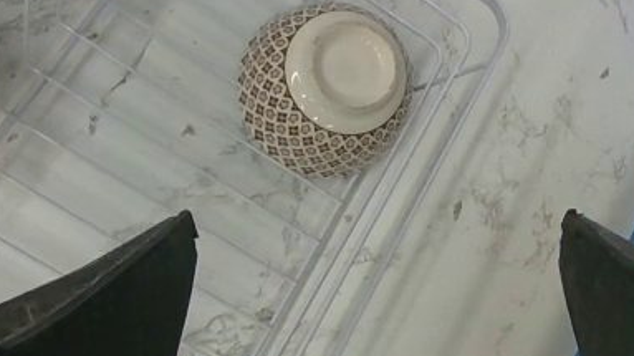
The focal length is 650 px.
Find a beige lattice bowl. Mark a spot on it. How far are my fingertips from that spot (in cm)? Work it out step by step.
Where the fingertips would meet: pixel (375, 234), depth ≈ 14.9 cm
Beige lattice bowl: pixel (326, 75), depth ≈ 36.7 cm
Forward = object depth - fingertip depth = 36.7 - 14.9 = 21.8 cm
Right of the fingertips ≈ -3.1 cm
Down from the fingertips ≈ -5.9 cm
Straight-line distance = √(forward² + right² + down²) = √(21.8² + (-3.1)² + (-5.9)²) = 22.8 cm
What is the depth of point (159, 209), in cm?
40.3
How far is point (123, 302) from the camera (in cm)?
10.9
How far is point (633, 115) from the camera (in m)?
0.524
